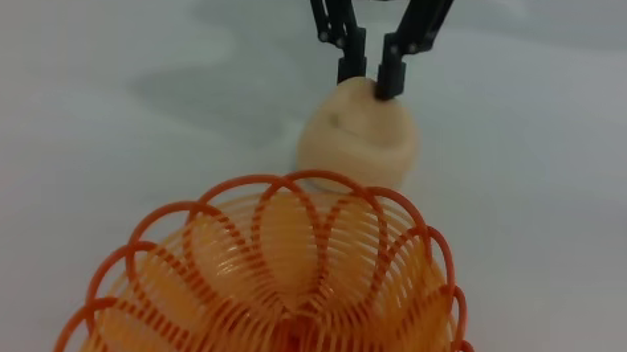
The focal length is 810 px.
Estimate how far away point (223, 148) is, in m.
0.457
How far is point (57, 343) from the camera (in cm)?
34.9
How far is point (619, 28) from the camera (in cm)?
56.9
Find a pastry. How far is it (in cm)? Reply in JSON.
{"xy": [361, 138], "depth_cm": 41.0}
